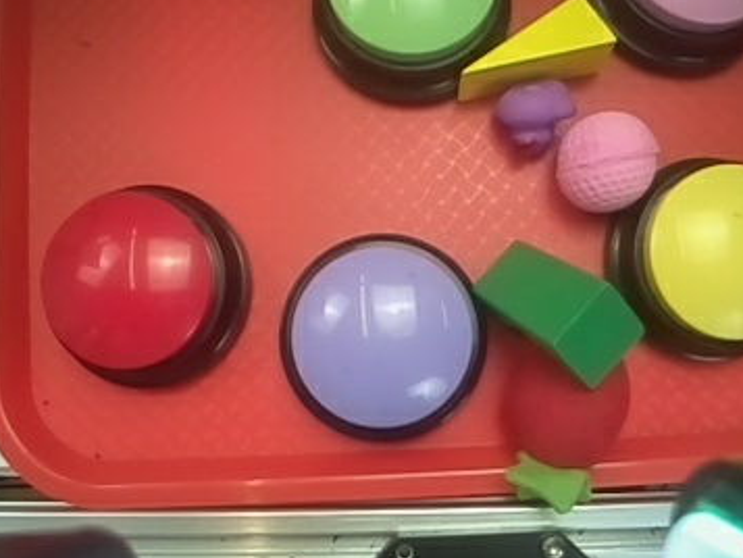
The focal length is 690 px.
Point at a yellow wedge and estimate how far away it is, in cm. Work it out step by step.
Pixel: (542, 48)
Endpoints: (491, 95), (602, 21)
Span in pixels = √((602 − 491)² + (95 − 21)²) = 133 px
True span ≈ 5.4 cm
Distance = focal length × true span / span in pixels = 690 × 5.4 / 133 = 28.0 cm
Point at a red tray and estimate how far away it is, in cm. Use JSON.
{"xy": [103, 26], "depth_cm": 30.4}
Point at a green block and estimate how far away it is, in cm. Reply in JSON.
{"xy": [558, 311], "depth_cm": 24.1}
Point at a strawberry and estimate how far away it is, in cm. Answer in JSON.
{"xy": [569, 417], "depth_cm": 25.9}
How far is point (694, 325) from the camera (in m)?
0.268
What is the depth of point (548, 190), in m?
0.304
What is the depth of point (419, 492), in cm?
28.4
